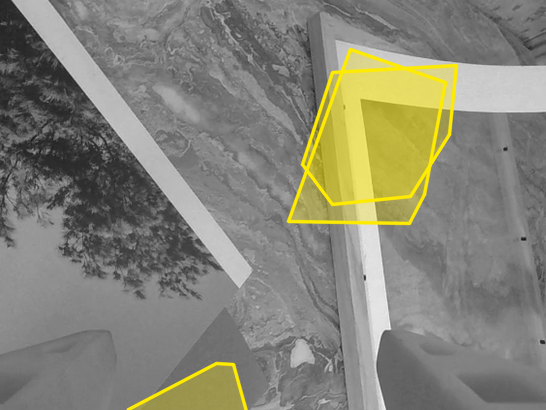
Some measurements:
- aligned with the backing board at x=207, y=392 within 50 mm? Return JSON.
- {"value": false}
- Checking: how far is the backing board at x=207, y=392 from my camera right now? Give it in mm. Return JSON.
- {"value_mm": 208}
